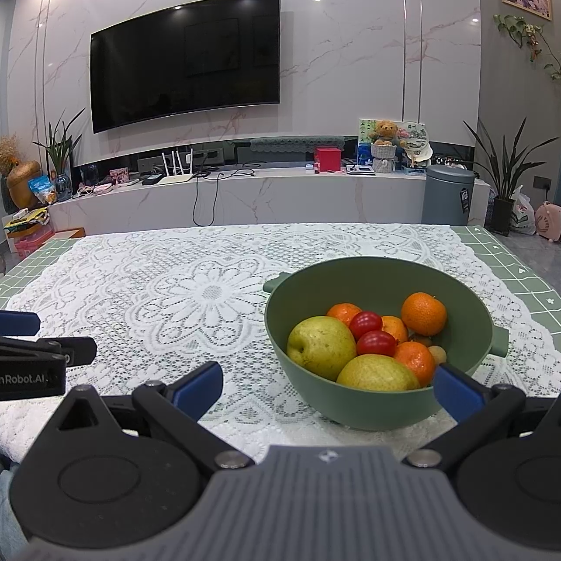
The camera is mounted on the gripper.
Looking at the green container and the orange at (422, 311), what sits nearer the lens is the orange.
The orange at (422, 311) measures 1.8 inches across.
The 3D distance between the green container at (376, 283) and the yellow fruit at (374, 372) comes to 5.8 inches.
